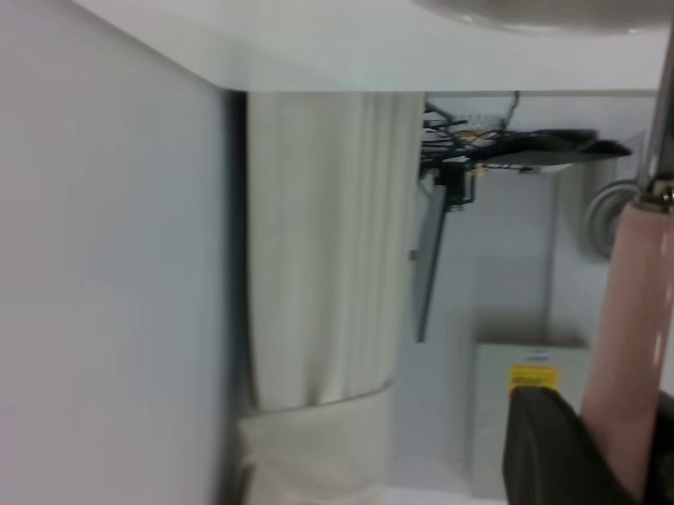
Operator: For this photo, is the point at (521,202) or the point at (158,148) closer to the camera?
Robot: The point at (158,148).
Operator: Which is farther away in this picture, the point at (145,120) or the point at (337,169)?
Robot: The point at (337,169).
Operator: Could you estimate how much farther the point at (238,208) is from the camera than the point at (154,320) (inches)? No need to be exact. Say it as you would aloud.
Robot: Seven inches.
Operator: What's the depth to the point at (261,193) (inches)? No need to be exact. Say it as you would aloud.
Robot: Twenty-five inches.
